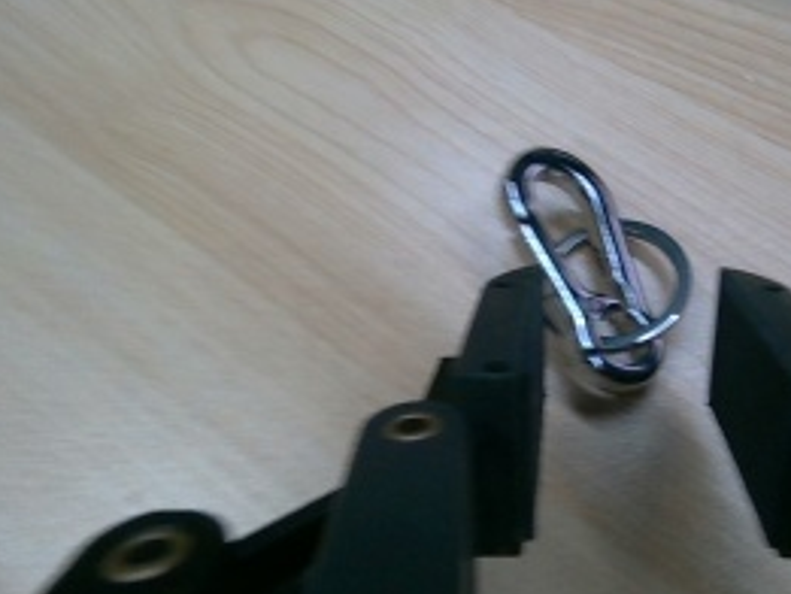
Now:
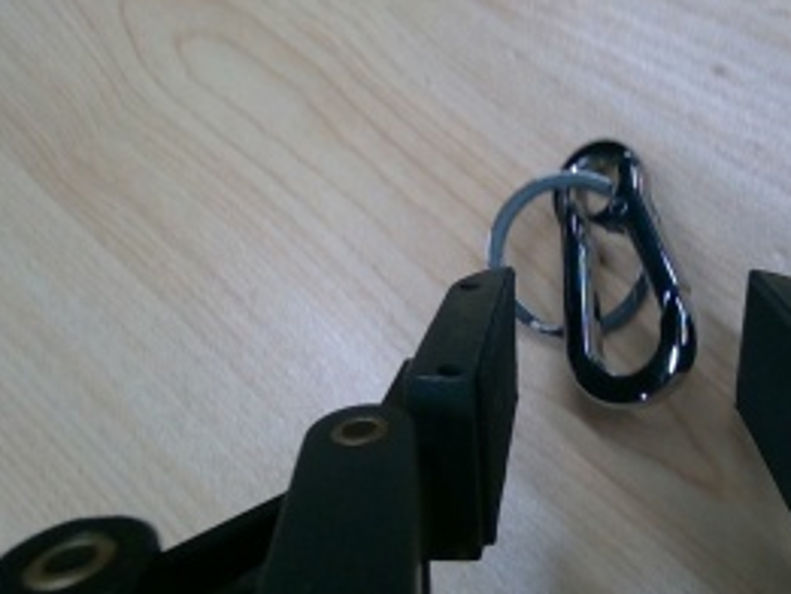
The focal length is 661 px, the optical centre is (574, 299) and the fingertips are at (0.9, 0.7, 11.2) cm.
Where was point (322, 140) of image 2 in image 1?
[393, 120]
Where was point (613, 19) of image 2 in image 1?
[658, 42]
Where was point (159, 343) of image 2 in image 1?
[206, 299]
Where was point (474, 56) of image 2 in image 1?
[538, 62]
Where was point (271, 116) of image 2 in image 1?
[339, 101]
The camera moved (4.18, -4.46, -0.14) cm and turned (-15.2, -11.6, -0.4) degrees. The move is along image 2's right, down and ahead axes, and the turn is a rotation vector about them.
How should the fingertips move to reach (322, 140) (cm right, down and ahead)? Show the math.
In image 1: (393, 120)
Lens distortion: small
Without the rotation = (393, 120) rotated by (15.2, 11.6, 0.4) degrees = (521, -79)
Disparity in y = -79 - 140 = -219 px
Pixels from centre = -79 - 299 = -378 px
Depth = (focal length × move down - pixels from centre × move ahead) / disparity = (661 × (-4.46) - (-378) × (-0.14)) / (-219) = (-2948.06 - 52.92) / (-219) = -3000.98 / (-219) = 13.7 cm
Right of the camera = (x - centre x) × depth / focal length = (322 - 574) × 13.7 / 661 = -5.2 cm
Down from the camera = (y - centre y) × depth / focal length = (140 - 299) × 13.7 / 661 = -3.3 cm
From the fingertips = (right, down, depth) - fingertips = (-5.2, -3.3, 13.7) - (0.9, 0.7, 11.2) = (-6.1, -4.0, 2.5) cm
Between the fingers? no
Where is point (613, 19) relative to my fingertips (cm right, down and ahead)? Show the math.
In image 1: (658, 42)
Lens distortion: small
Without the rotation = (658, 42) rotated by (15.2, 11.6, 0.4) degrees = (830, -211)
Disparity in y = -211 - 19 = -230 px
Pixels from centre = -211 - 299 = -510 px
Depth = (focal length × move down - pixels from centre × move ahead) / disparity = (661 × (-4.46) - (-510) × (-0.14)) / (-230) = (-2948.06 - 71.4) / (-230) = -3019.46 / (-230) = 13.1 cm
Right of the camera = (x - centre x) × depth / focal length = (613 - 574) × 13.1 / 661 = 0.8 cm
Down from the camera = (y - centre y) × depth / focal length = (19 - 299) × 13.1 / 661 = -5.5 cm
From the fingertips = (right, down, depth) - fingertips = (0.8, -5.5, 13.1) - (0.9, 0.7, 11.2) = (-0.1, -6.2, 1.9) cm
Between the fingers? no
